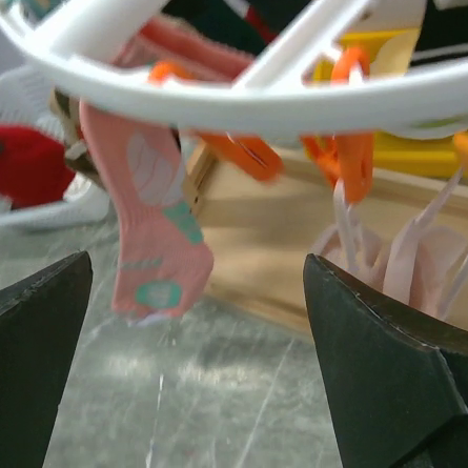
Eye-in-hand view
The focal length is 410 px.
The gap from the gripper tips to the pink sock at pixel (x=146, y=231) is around 19.0 centimeters.
